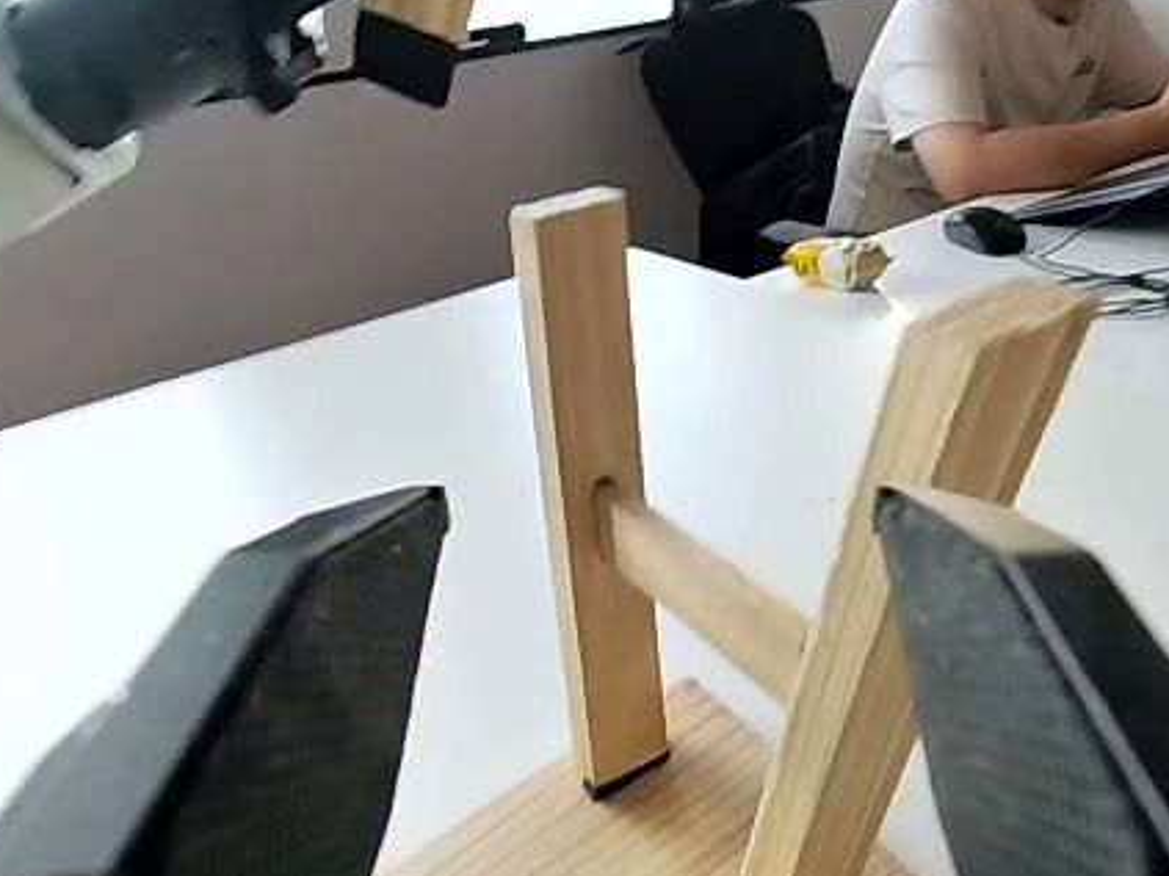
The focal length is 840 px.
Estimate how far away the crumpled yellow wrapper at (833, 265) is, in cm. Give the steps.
Real size ≈ 10.1 cm
Endpoints: (786, 265), (888, 265)
Apparent size = 888 - 786 = 102 px
Distance = focal length · real size / apparent size = 840 · 10.1 / 102 = 83.2 cm
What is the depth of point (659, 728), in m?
0.326
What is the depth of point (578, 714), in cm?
31.2
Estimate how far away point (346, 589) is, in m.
0.078
